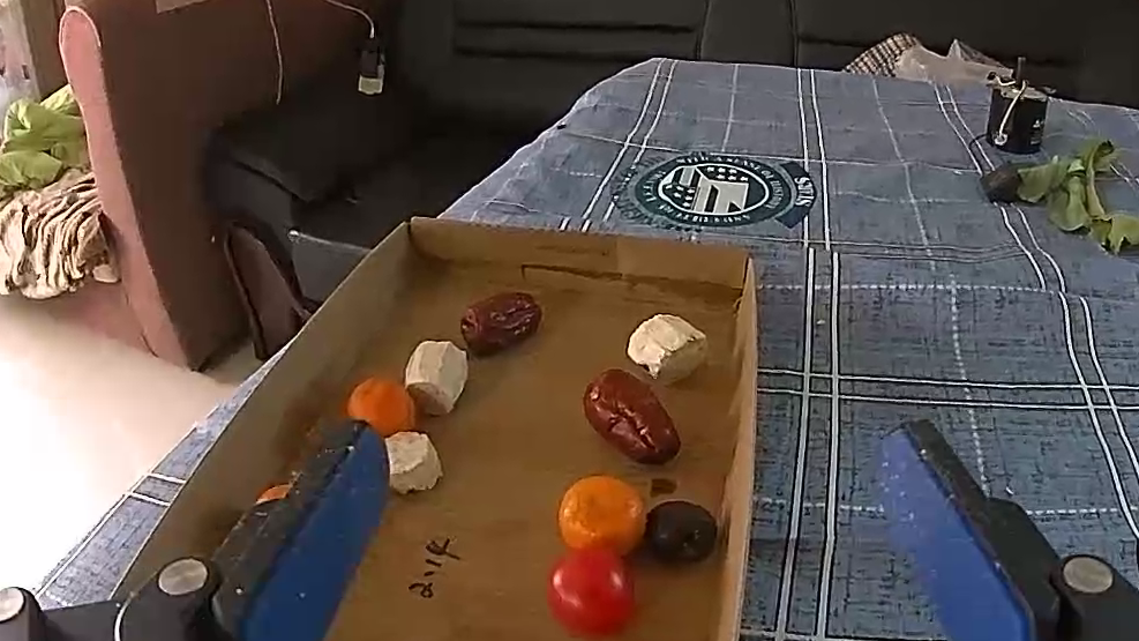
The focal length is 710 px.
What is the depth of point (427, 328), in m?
0.377
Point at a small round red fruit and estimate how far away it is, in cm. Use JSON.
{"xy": [591, 583], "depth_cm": 21.5}
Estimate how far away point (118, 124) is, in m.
1.139
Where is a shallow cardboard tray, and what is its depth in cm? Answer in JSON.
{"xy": [456, 563], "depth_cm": 24.5}
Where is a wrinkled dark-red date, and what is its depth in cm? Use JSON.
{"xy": [623, 411], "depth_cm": 29.3}
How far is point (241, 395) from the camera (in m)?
0.330
